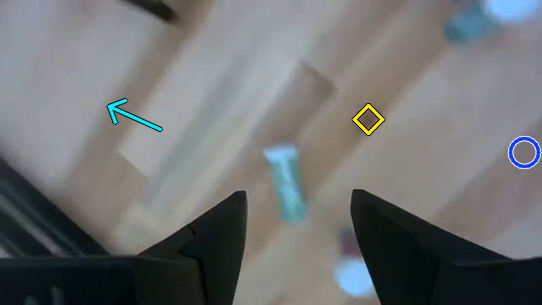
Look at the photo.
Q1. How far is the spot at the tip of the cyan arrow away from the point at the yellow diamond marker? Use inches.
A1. Roughly 9.9 in.

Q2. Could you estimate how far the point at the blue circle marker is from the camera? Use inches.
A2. Roughly 8.3 in.

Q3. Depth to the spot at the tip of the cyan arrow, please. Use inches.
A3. Roughly 10.9 in.

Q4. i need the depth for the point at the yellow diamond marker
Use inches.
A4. Roughly 9.1 in.

